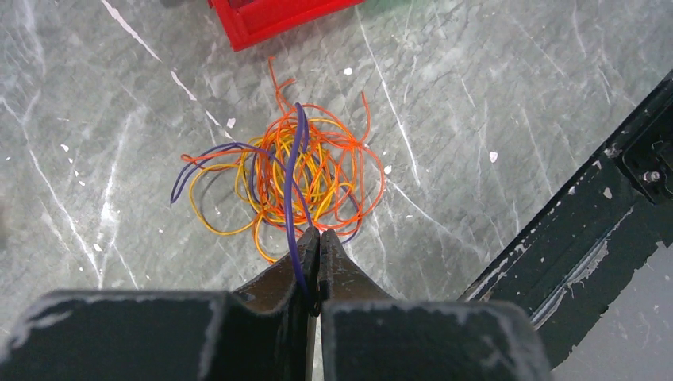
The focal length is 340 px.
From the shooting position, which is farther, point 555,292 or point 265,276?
point 555,292

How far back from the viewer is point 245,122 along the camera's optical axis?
0.953 feet

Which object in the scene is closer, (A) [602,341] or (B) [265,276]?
(B) [265,276]

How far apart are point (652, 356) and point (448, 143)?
307mm

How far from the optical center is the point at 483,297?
1.062ft

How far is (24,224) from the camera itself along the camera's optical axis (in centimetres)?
26.1

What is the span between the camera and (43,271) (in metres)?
0.262

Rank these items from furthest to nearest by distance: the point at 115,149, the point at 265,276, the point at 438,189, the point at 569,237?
the point at 569,237, the point at 438,189, the point at 115,149, the point at 265,276

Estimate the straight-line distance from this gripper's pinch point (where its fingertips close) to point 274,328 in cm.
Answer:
10.6

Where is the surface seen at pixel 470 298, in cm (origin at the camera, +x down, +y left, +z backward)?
(9.9, -12.6, -32.0)

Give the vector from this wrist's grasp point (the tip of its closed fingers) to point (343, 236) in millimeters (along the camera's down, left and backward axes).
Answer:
(21, -13, -152)

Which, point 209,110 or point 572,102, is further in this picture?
point 572,102

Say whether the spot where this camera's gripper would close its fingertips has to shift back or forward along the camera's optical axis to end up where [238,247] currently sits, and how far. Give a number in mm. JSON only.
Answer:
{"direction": "forward", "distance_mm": 137}

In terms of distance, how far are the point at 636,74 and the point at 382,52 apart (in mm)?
280

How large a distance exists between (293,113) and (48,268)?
228 millimetres

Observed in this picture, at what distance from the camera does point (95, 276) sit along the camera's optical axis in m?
0.268

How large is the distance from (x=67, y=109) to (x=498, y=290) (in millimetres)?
404

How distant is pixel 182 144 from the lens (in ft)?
0.924

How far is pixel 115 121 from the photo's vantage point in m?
0.273

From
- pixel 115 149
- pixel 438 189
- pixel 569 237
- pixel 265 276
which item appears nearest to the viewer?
pixel 265 276

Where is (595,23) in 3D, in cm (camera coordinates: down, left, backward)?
(-17.6, -27.0, -35.2)

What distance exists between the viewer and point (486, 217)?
1.065ft

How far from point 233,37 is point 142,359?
26.9 cm

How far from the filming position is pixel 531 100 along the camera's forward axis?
33.6 cm

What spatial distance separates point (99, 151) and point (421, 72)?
284 mm

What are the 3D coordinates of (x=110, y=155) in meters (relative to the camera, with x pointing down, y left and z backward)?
(-0.030, 0.180, -0.272)

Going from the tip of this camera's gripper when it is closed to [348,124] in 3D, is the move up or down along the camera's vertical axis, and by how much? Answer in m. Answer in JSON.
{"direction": "up", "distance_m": 0.078}
